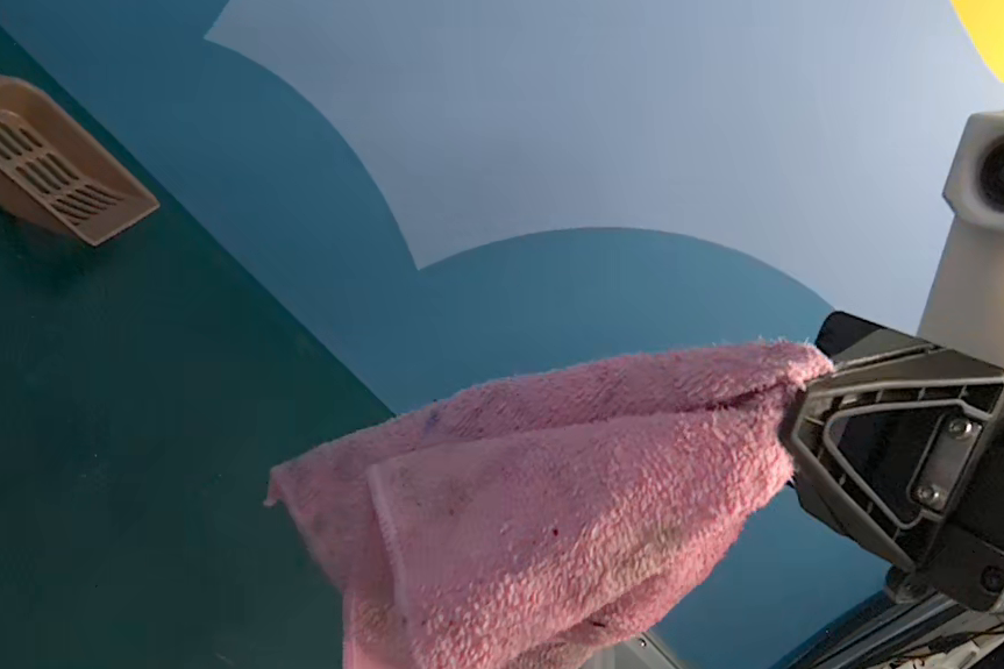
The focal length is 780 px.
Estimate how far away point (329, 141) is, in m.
0.575
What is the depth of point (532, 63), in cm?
55.1
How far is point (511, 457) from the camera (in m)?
0.225
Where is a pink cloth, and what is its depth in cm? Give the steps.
Position in the image: (512, 524)
Edge pixels: (344, 606), (778, 442)
Apparent size = √((778 - 344)² + (606 - 442)²) = 464 px
Real size ≈ 13.2 cm
Depth = focal length · real size / apparent size = 780 · 13.2 / 464 = 22.2 cm
